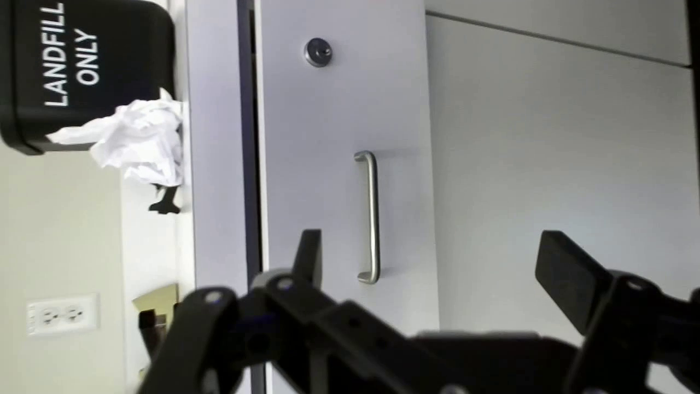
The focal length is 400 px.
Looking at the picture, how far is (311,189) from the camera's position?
0.318 metres

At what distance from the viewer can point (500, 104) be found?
1.621 ft

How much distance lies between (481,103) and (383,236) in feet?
0.786

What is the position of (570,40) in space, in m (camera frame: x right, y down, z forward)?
(0.309, -0.225, 0.571)

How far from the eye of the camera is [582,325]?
5.17 inches

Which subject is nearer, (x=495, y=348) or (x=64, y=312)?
(x=495, y=348)

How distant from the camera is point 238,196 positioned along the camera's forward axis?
12.05 inches

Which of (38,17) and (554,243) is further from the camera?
(38,17)

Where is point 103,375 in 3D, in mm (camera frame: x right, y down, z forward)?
(-510, 360, 818)

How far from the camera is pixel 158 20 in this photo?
18.19 inches

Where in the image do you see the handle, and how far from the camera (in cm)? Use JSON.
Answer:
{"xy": [373, 215], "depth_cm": 30.3}

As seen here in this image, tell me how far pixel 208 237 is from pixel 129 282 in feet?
2.035

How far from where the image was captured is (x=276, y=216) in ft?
1.007

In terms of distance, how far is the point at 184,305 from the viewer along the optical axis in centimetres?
10.5

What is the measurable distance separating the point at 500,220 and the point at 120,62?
0.471 metres

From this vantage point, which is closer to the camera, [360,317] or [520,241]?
[360,317]

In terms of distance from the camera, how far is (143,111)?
37.7 centimetres

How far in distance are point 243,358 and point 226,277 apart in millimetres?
198
